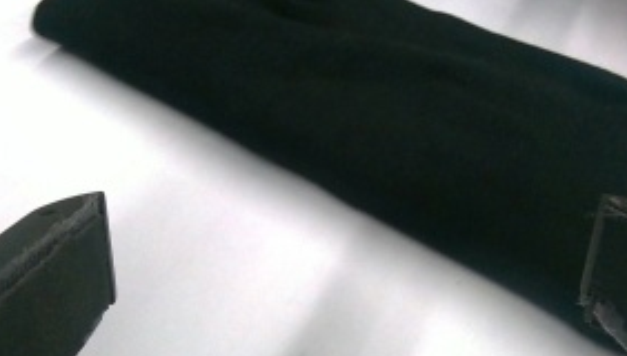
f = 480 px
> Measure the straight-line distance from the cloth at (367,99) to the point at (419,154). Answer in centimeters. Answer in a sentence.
The segment joining the cloth at (367,99) and the point at (419,154) has a length of 3.6 cm.
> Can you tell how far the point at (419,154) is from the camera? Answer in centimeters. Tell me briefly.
The depth of the point at (419,154) is 20.8 cm.
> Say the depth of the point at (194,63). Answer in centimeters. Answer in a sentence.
The distance from the camera to the point at (194,63) is 22.4 cm.
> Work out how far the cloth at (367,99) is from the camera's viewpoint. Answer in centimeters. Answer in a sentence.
The z-distance from the camera to the cloth at (367,99) is 22.3 cm.
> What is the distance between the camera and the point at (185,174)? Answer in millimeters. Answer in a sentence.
The point at (185,174) appears at a camera distance of 213 mm.
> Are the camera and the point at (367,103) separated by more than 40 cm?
No.
